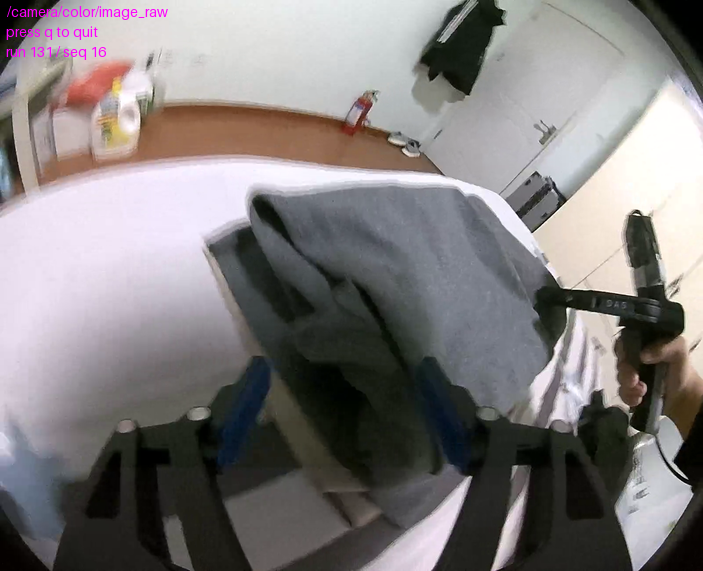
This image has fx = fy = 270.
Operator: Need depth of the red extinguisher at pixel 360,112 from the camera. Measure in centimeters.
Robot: 149.5 centimeters
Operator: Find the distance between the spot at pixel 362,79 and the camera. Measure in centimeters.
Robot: 134.4 centimeters
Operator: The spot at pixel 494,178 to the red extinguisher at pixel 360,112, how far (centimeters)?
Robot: 112.7 centimeters
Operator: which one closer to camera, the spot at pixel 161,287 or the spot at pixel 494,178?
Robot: The spot at pixel 161,287
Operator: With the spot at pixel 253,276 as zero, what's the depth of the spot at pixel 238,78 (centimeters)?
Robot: 80.6 centimeters
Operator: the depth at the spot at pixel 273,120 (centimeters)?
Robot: 131.6 centimeters
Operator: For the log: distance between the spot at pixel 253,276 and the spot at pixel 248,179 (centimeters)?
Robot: 14.6 centimeters
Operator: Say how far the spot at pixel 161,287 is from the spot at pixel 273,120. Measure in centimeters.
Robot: 152.2 centimeters
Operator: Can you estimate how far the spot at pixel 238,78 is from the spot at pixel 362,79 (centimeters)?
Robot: 78.0 centimeters
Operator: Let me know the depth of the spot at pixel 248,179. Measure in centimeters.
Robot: 27.5 centimeters
